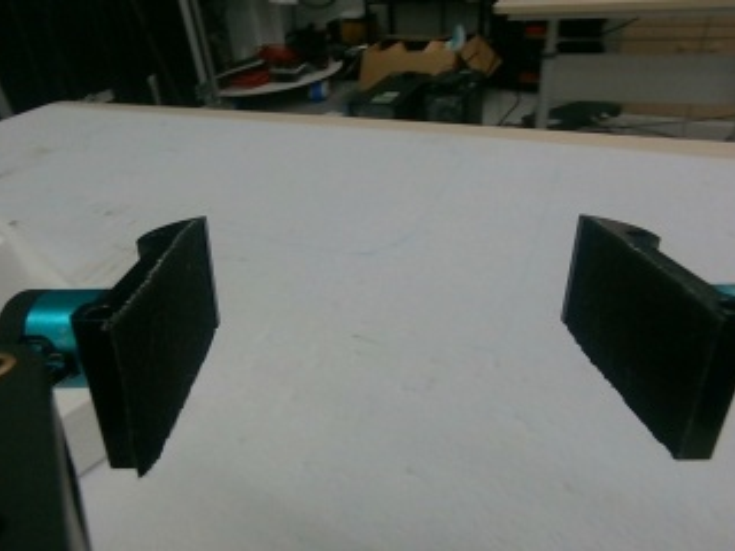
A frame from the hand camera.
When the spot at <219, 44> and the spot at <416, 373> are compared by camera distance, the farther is the spot at <219, 44>.
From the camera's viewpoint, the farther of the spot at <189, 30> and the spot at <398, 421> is the spot at <189, 30>.
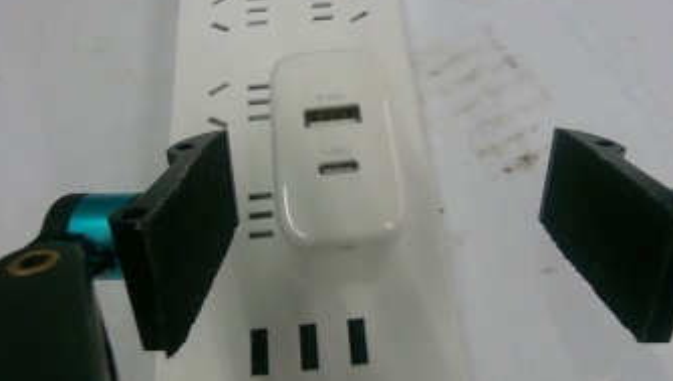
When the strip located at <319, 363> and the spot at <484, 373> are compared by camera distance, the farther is the spot at <484, 373>.
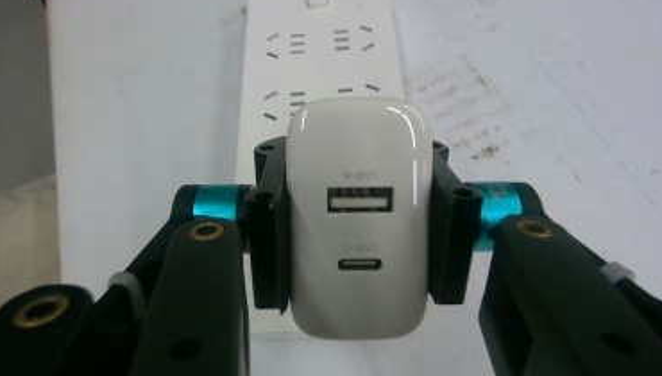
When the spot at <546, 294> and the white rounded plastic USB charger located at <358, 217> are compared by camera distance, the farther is the white rounded plastic USB charger located at <358, 217>.
